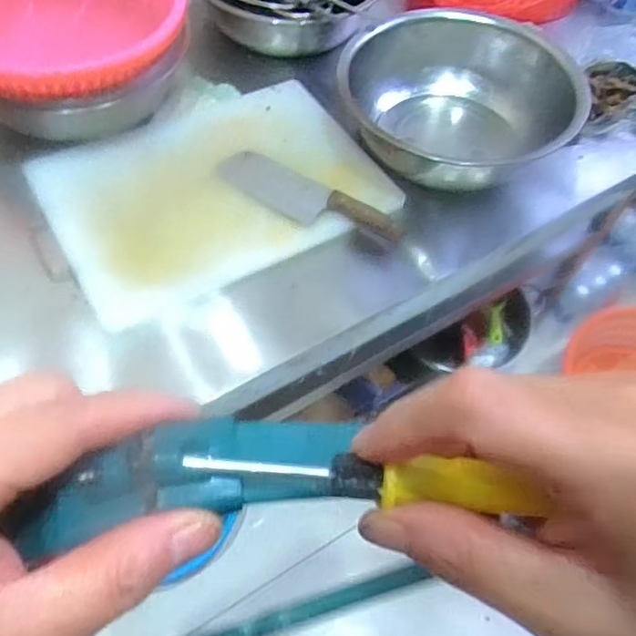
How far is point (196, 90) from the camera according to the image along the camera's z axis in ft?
3.255

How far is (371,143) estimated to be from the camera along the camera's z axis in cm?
91.0

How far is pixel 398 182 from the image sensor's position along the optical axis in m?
0.892

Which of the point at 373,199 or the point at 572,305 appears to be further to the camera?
the point at 572,305

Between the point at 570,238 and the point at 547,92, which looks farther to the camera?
the point at 570,238

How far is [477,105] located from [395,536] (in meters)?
0.958

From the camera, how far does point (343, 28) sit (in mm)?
1046

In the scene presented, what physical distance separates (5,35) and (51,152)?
0.229m

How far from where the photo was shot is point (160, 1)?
98.6 centimetres

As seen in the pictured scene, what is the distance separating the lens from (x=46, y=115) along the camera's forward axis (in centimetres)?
82.1

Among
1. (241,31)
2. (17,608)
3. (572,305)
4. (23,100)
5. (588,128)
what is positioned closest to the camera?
(17,608)

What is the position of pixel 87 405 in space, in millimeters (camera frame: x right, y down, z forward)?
(-66, 25, 167)

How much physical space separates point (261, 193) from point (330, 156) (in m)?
0.126

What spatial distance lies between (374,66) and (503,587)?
0.951 meters

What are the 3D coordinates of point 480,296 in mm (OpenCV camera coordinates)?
(345, -45, 1246)

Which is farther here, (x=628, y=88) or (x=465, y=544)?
(x=628, y=88)

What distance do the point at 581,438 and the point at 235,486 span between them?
97 mm

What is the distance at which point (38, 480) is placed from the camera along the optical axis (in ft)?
0.505

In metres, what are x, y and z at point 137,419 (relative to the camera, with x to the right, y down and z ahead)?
(-0.054, 0.030, 0.174)

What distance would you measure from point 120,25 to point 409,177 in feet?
1.812

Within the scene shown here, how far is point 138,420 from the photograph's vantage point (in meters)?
0.175

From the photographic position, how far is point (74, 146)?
863mm

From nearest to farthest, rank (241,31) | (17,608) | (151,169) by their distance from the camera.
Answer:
1. (17,608)
2. (151,169)
3. (241,31)
